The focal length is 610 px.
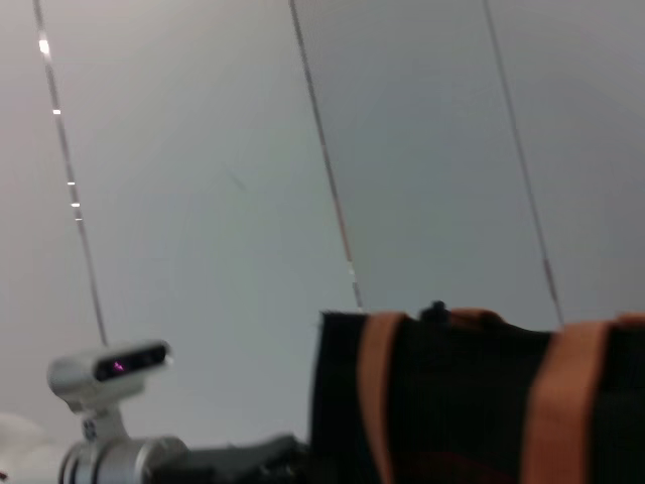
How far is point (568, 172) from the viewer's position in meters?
0.679

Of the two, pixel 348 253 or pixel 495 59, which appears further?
pixel 348 253

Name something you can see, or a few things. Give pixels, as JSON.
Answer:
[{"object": "bag", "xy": [454, 404]}]

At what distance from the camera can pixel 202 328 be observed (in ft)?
2.985

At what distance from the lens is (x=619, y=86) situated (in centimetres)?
62.3

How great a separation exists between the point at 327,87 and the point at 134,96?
299mm

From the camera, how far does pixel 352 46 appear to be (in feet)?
3.061

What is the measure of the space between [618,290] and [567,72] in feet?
0.787

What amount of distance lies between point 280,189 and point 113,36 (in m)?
0.332

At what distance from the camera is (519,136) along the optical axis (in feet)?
2.381

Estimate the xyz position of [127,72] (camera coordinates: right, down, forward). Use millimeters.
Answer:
(-297, -252, 906)

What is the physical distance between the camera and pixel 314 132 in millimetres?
1034

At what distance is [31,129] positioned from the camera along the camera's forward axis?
0.835 m

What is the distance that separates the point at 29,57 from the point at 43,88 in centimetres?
4.5

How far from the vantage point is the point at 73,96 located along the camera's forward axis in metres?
0.866

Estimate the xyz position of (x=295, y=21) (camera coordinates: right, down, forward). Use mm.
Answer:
(-56, -375, 1039)

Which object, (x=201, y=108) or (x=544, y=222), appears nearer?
(x=544, y=222)

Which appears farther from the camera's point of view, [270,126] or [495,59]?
[270,126]
